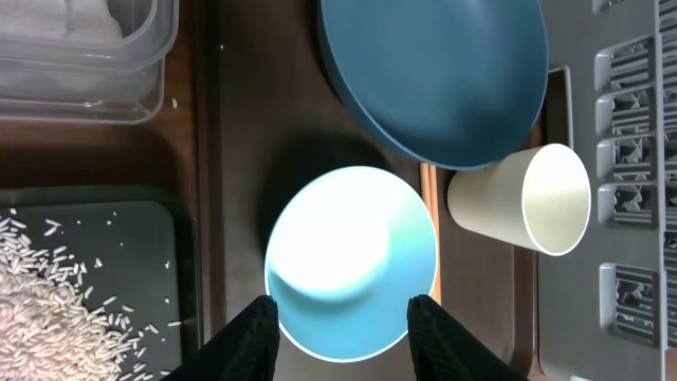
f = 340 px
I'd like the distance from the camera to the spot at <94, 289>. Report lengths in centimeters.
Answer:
About 19.0 centimeters.
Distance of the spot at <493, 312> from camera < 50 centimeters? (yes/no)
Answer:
yes
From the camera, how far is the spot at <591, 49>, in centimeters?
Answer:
The camera is 30.6 centimeters from the spot at <591, 49>.
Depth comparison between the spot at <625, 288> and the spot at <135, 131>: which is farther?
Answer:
The spot at <625, 288>, it's more distant.
